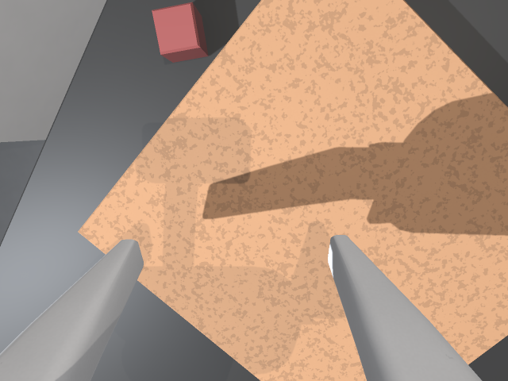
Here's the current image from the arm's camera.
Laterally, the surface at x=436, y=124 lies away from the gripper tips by 9.5 cm right.
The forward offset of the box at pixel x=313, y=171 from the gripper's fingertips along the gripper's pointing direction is 3.4 cm.
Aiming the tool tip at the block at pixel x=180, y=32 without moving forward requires 2.7 cm left and 8.2 cm up.
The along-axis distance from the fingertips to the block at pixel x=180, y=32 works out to 6.3 cm.
